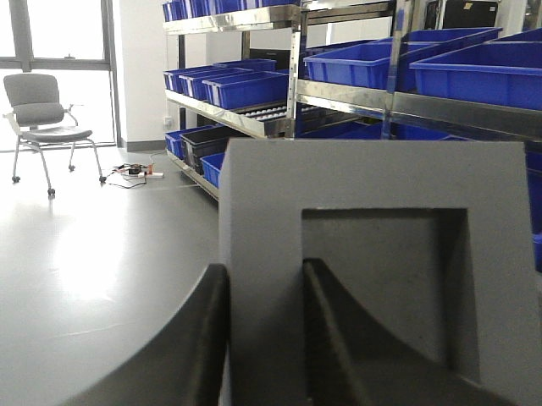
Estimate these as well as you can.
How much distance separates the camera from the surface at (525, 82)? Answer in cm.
104 centimeters.
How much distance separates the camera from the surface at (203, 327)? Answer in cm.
8 centimeters.
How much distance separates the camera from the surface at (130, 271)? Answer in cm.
215 centimeters.
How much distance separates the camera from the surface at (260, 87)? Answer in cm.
257 centimeters.
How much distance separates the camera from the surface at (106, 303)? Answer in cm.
188 centimeters.
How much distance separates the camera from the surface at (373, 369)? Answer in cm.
7 centimeters.
